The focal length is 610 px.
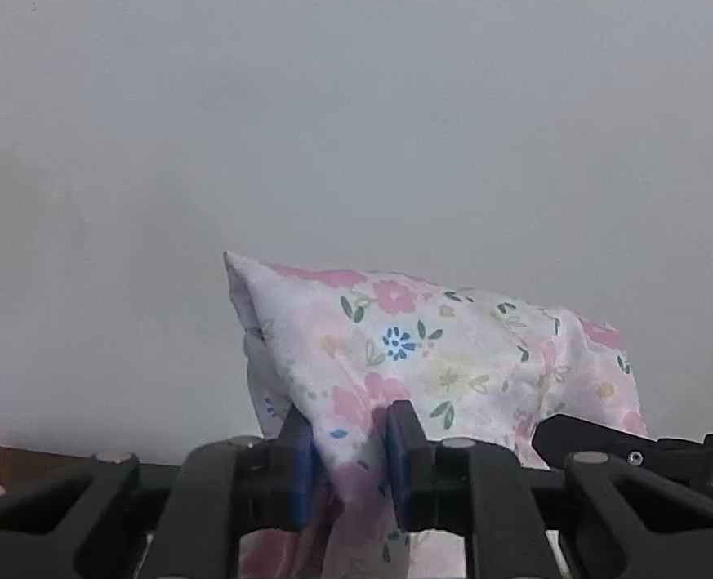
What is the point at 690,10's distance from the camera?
0.55 m

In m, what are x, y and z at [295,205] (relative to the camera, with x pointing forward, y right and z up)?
(0.514, -0.052, 0.072)

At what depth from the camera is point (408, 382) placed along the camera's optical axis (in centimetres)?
15.4

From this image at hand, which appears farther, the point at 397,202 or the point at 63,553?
the point at 397,202

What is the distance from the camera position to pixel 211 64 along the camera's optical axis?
429mm

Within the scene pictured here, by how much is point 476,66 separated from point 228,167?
23.6cm

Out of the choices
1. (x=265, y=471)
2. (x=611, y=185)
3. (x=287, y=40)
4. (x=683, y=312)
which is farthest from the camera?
(x=683, y=312)

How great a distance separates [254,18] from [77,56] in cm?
13.6

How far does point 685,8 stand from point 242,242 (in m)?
0.54

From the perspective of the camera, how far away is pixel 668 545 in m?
0.06

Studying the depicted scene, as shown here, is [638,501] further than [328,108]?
No

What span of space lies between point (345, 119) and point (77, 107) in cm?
21.7

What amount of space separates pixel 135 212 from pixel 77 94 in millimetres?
109

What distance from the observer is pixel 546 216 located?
624mm

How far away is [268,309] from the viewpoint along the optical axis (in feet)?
0.50

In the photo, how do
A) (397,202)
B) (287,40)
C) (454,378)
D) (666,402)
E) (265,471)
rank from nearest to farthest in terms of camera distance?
(265,471) → (454,378) → (287,40) → (397,202) → (666,402)

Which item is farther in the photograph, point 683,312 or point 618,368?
point 683,312

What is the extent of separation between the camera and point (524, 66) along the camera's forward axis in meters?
0.53

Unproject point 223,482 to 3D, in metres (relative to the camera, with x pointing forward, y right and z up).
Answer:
(0.089, -0.020, -0.030)

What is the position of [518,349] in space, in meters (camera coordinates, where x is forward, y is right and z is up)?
(0.180, 0.049, -0.018)

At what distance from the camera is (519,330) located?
18.9 cm

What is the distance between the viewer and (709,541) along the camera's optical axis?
0.205 ft

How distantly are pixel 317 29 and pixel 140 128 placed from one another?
15.8 cm
